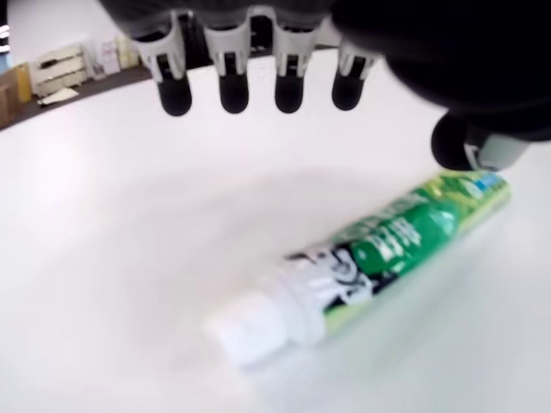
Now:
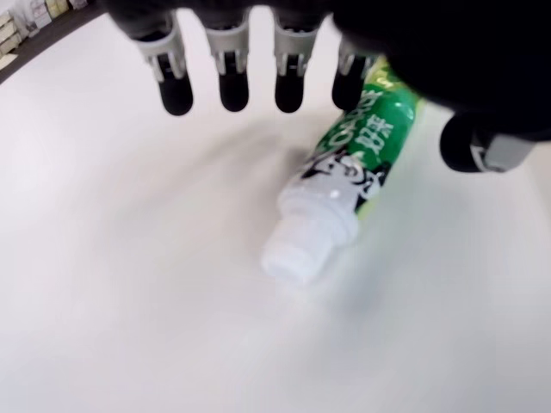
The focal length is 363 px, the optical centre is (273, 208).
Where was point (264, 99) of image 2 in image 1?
[303, 210]
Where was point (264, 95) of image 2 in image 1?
[304, 205]
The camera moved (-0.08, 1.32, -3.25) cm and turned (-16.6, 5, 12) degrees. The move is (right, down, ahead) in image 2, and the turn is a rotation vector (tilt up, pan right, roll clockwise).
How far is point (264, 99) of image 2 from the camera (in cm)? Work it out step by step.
Match in image 1: (303, 210)
Lens distortion: small
Corrected for the turn = (303, 210) rotated by (16.6, -5, -12) degrees = (260, 100)
Disparity in x = 260 − 264 = -4 px, too small to triangulate
Depth ≈ 23.3 cm
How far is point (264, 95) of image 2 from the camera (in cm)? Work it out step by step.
Match in image 1: (304, 205)
Lens distortion: small
Corrected for the turn = (304, 205) rotated by (16.6, -5, -12) degrees = (260, 94)
Disparity in x = 260 − 264 = -4 px, too small to triangulate
Depth ≈ 23.6 cm
